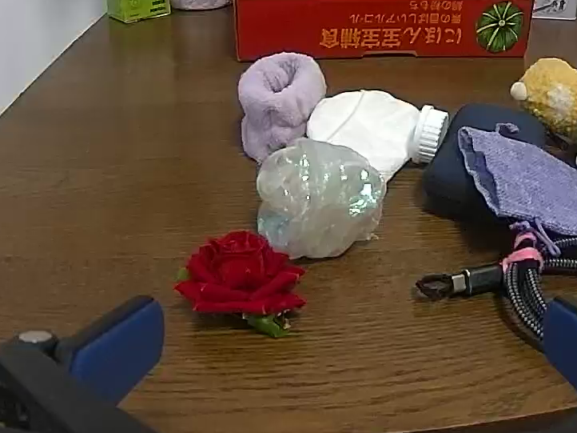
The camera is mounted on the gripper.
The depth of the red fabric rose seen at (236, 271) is 10.3 in.
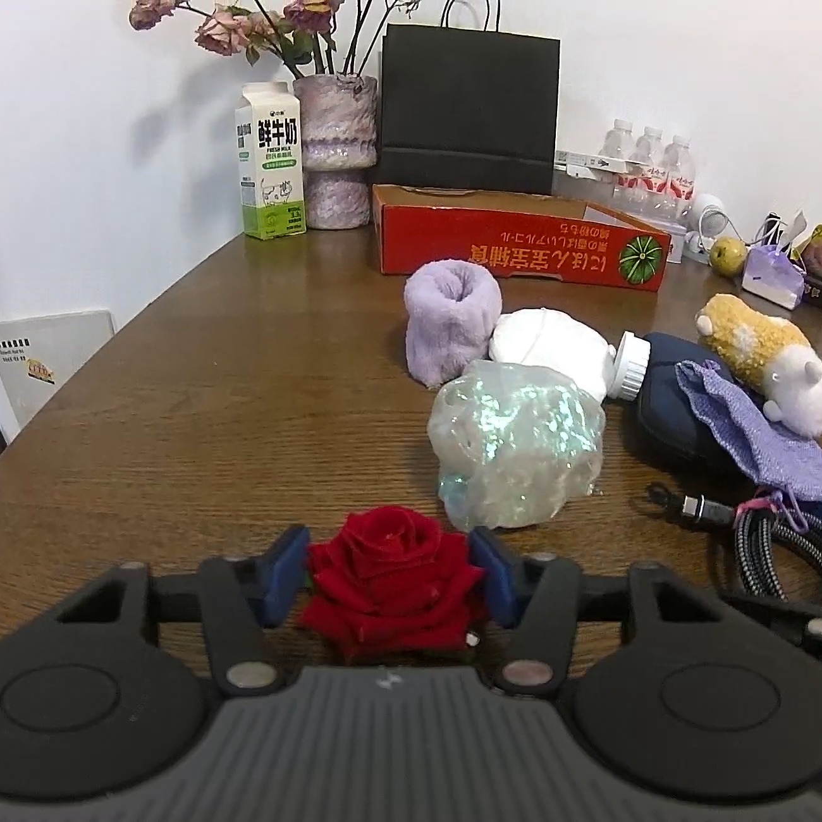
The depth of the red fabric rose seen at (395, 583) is 4.8 in.
